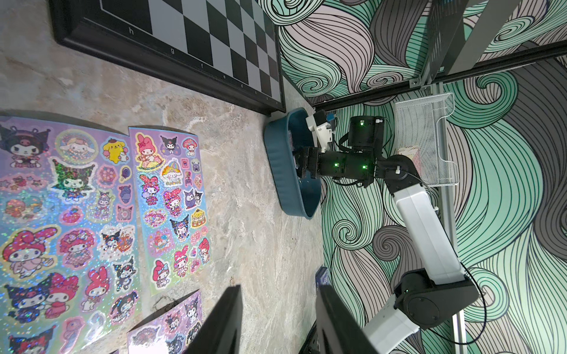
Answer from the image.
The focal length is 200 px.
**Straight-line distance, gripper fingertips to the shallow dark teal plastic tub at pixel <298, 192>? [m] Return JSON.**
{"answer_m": 0.349}

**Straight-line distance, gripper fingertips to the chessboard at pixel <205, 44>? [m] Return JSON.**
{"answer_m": 0.285}

